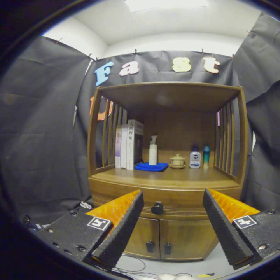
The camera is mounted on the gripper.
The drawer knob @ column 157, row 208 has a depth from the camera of 306 mm.
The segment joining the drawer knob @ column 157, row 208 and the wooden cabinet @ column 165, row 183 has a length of 106 mm.
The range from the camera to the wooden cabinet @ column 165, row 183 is 383 mm.
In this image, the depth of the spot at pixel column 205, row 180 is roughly 373 mm.
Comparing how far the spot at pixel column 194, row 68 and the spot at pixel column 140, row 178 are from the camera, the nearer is the spot at pixel column 140, row 178.
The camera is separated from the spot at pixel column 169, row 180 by 408 mm.
